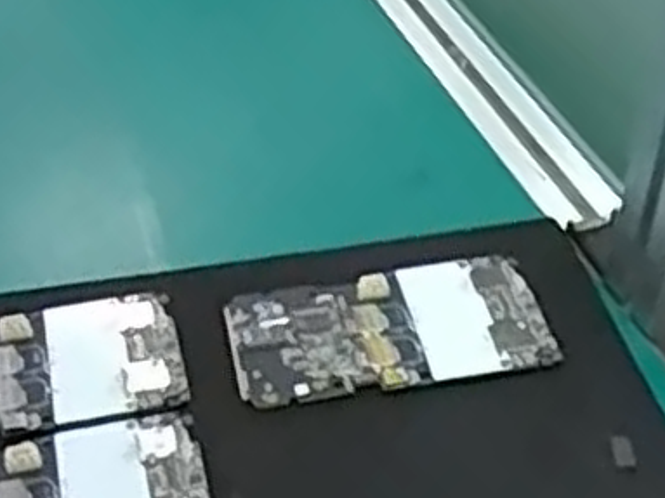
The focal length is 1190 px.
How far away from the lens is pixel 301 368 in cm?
49.6

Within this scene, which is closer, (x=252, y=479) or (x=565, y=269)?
(x=252, y=479)

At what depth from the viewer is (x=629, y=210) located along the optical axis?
0.51 meters

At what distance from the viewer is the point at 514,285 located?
1.736ft

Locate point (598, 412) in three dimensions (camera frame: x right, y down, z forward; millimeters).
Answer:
(106, 65, 480)

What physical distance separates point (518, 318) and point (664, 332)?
6.3cm

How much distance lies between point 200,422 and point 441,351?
0.10 meters

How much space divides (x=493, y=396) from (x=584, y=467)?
0.05 meters

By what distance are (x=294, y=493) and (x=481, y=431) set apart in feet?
0.25

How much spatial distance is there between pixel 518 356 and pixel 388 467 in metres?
0.09

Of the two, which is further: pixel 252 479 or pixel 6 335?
pixel 6 335

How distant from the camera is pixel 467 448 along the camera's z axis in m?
0.45

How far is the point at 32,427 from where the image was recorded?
471mm

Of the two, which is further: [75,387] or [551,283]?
[551,283]

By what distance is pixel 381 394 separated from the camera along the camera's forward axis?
48.8 centimetres

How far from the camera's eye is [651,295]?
516mm

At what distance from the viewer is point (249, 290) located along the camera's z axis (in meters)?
0.53

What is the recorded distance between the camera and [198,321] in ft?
1.70

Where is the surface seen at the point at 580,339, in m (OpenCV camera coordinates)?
(0.105, 0.039, 0.513)

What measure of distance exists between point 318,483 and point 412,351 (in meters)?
0.08

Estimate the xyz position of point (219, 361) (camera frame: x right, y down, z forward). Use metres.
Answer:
(-0.047, 0.047, 0.497)
